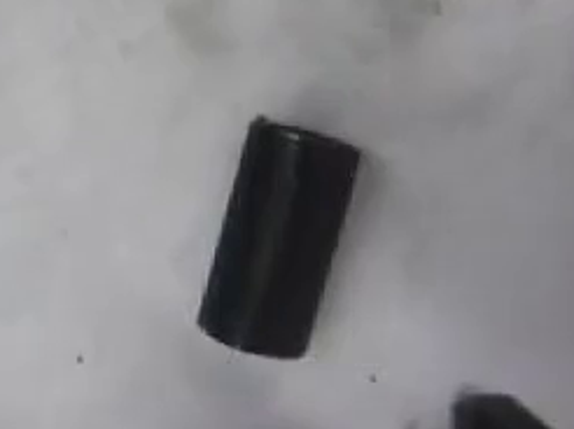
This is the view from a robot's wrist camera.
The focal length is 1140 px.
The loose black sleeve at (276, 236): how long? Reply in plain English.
1.4 inches end to end.
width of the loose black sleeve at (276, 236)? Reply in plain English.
Somewhere near 0.7 inches.
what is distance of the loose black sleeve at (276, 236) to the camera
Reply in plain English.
Roughly 6.7 inches.
